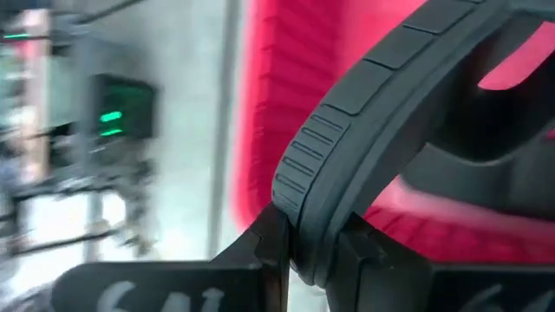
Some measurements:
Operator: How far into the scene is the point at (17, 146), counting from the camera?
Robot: approx. 212.2 centimeters
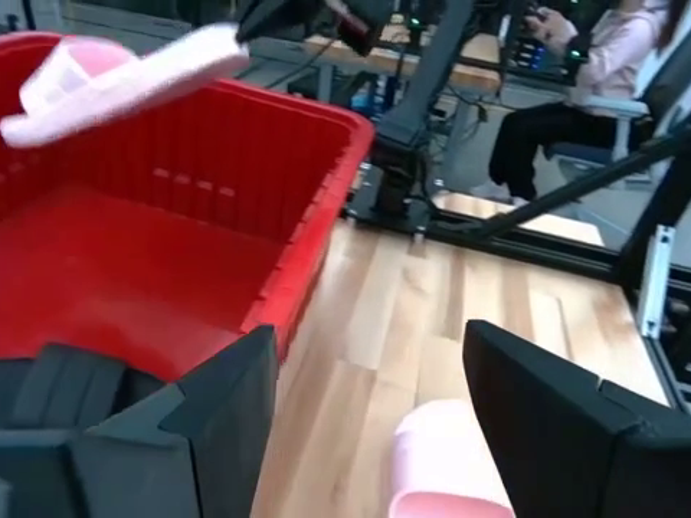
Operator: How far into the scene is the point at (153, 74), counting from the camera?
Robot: approx. 36.7 centimeters
